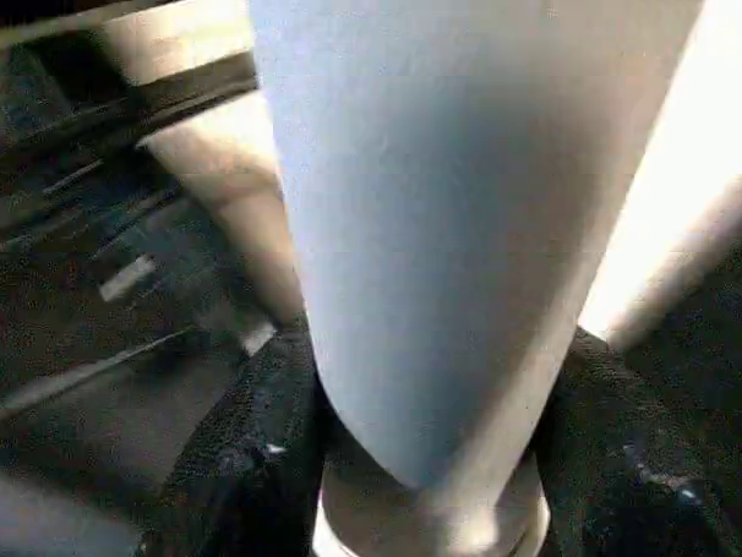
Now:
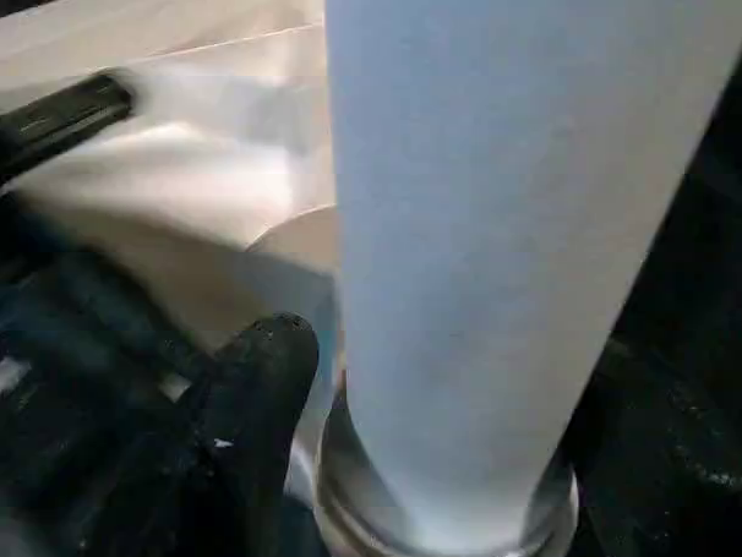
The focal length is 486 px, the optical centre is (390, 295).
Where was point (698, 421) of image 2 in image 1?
on the gripper
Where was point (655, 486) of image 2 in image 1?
on the gripper
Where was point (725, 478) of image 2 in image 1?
on the gripper
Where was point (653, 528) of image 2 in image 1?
on the gripper
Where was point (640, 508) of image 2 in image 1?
on the gripper
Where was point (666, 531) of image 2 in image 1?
on the gripper
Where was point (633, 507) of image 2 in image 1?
on the gripper
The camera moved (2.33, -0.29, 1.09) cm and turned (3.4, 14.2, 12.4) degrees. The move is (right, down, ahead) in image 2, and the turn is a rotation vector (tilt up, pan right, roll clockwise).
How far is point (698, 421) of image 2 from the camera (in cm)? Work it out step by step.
Match in image 1: it moves with the camera, so can't triangulate
Depth ≈ 6.7 cm
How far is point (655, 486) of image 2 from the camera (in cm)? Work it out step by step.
Match in image 1: it moves with the camera, so can't triangulate
Depth ≈ 6.7 cm
